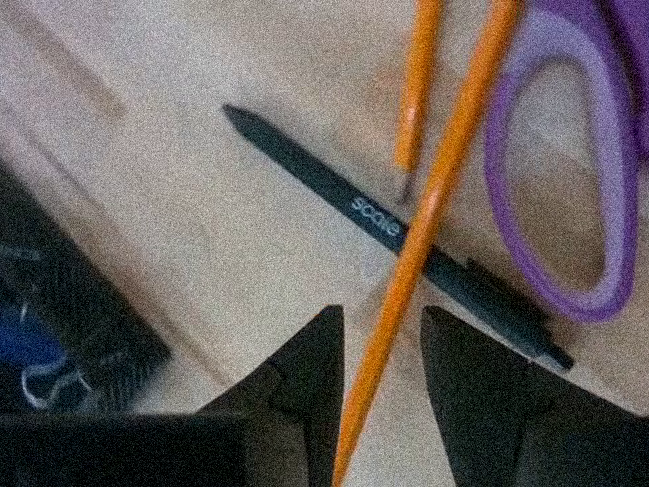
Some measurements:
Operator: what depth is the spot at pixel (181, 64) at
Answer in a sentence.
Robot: The camera sees the spot at pixel (181, 64) at a depth of 17.8 cm.
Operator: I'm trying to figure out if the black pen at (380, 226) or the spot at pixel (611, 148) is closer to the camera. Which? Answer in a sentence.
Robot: In this photo, of the black pen at (380, 226) and the spot at pixel (611, 148), the one closer to the camera is the spot at pixel (611, 148).
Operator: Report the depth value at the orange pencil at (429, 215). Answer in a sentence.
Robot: In this image, the depth of the orange pencil at (429, 215) is roughly 13.0 cm.
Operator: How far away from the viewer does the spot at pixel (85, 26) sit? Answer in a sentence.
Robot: The distance from the camera to the spot at pixel (85, 26) is 19.8 cm.
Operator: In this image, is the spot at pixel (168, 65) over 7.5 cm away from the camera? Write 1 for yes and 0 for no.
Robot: 1
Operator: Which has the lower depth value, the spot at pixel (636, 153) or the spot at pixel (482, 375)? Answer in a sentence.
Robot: Of the spot at pixel (636, 153) and the spot at pixel (482, 375), the lower depth value goes to the spot at pixel (482, 375).
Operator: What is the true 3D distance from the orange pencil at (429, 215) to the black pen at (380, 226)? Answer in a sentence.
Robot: From the orange pencil at (429, 215) to the black pen at (380, 226) it is 1.7 cm.
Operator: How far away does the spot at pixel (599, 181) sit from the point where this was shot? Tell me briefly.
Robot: The depth of the spot at pixel (599, 181) is 12.0 cm.
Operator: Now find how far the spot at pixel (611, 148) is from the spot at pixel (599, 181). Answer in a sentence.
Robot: The straight-line distance between the spot at pixel (599, 181) and the spot at pixel (611, 148) is 1.0 cm.
